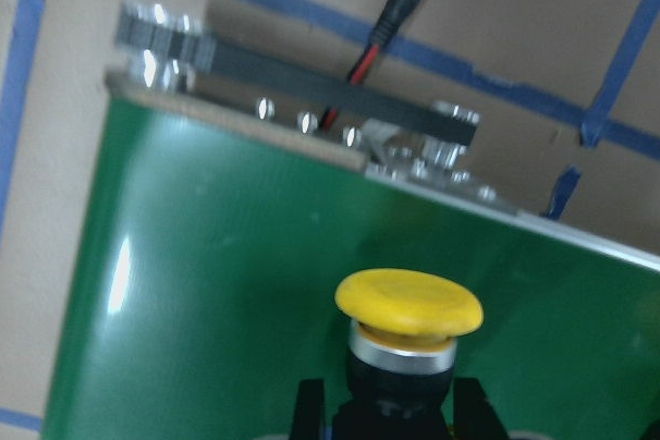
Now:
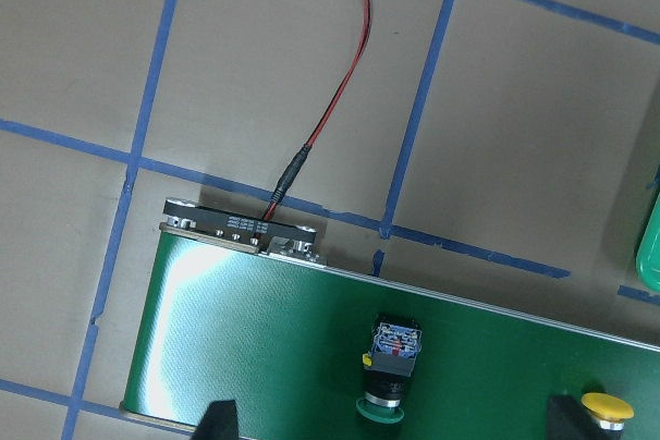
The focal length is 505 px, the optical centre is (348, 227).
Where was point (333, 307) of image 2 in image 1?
[533, 304]
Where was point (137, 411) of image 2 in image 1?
out of view
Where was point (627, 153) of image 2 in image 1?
out of view
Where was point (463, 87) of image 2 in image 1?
out of view
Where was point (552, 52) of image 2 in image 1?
out of view
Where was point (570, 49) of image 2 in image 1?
out of view
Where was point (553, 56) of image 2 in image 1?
out of view
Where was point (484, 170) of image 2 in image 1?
out of view
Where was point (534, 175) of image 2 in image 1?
out of view
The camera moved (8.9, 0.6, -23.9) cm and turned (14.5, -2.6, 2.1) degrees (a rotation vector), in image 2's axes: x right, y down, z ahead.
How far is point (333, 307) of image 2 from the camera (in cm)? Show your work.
In image 1: (533, 304)
Lens distortion: small
Without the rotation = (533, 304) rotated by (-14.5, 2.6, -2.1) degrees = (580, 438)
Disparity in x = 580 − 333 = 247 px
Pixels from centre = 580 − 348 = 232 px
Depth = (focal length × move right − pixels from centre × move ahead) / disparity = (505 × 8.9 − 232 × (-23.9)) / 247 = (4494.5 − (-5544.8)) / 247 = 10039.3 / 247 = 40.6 cm
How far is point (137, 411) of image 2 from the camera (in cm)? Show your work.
In image 1: out of view, so can't triangulate
Depth by eye ≈ 40.9 cm
